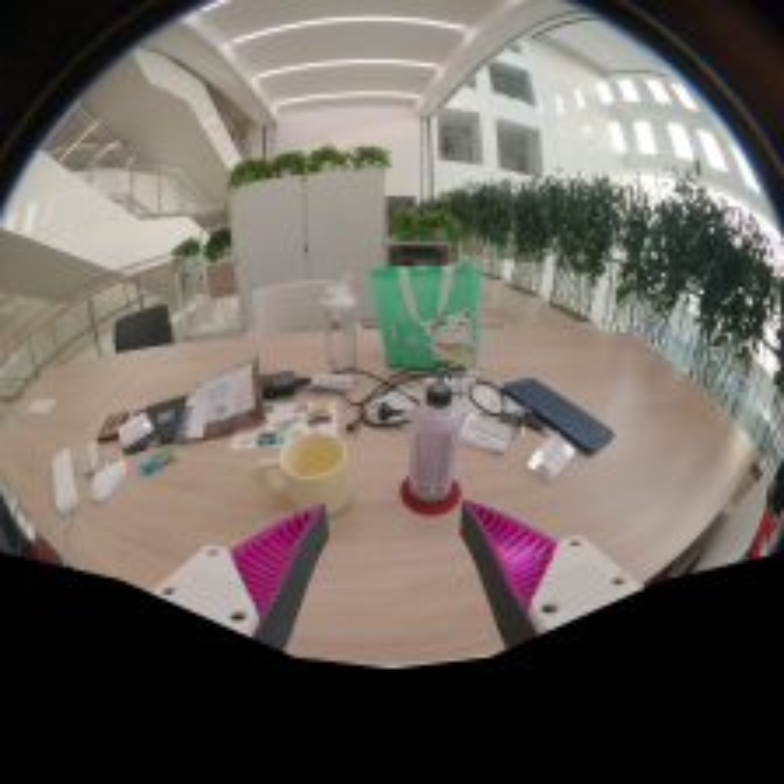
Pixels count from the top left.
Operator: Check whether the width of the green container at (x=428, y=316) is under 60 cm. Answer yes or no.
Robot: yes
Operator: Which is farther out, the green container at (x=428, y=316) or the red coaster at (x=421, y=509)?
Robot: green container
